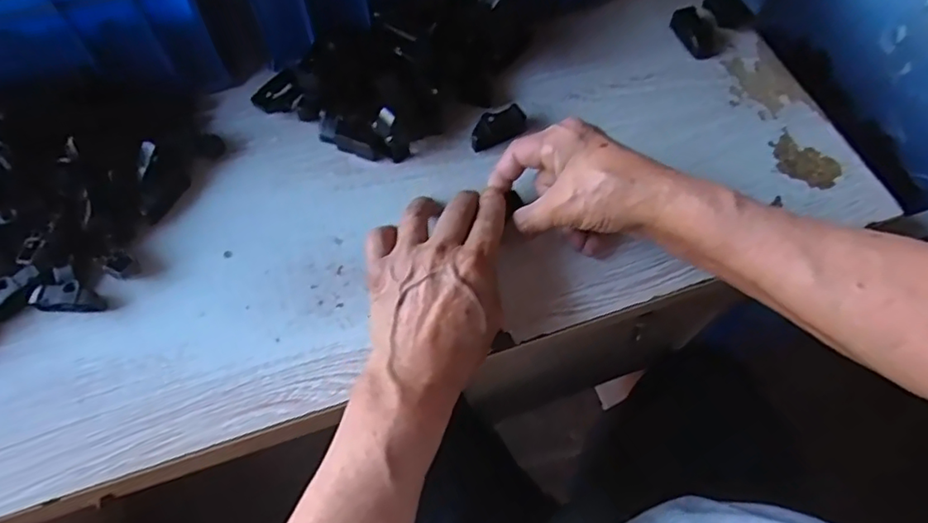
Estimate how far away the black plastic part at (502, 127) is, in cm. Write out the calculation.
Endpoints: (471, 139), (526, 115)
True size ~ 5.0 cm
Size in the image = sqrt((526 - 471)**2 + (139 - 115)**2) = 60 px
Focal length ~ 590 px
Distance = focal length * true size / size in the image = 590 * 5.0 / 60 = 49.2 cm
